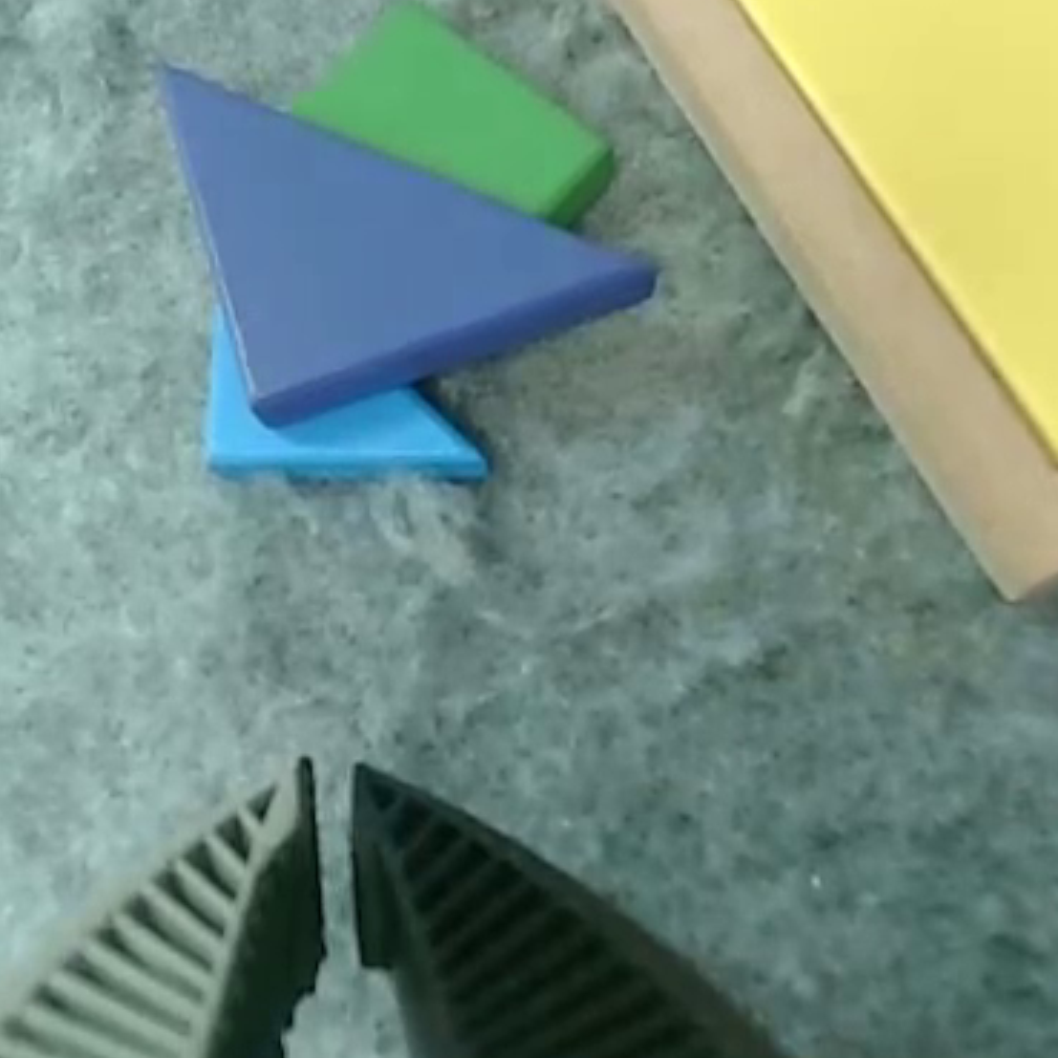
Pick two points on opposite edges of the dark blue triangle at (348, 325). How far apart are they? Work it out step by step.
True span ≈ 2.9 cm
Endpoints: (311, 417), (412, 170)
Span in the image = √((412 - 311)² + (417 - 170)²) = 267 px
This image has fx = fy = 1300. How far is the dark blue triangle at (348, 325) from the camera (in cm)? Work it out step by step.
Distance from the camera = focal length × true span / span in the image = 1300 × 2.9 / 267 = 14.1 cm
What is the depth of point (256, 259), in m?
0.146
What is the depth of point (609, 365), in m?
0.153
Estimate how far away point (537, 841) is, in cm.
14.6
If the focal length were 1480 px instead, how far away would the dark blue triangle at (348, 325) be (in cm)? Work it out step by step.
Distance from the camera = focal length × true span / span in the image = 1480 × 2.9 / 267 = 16.1 cm
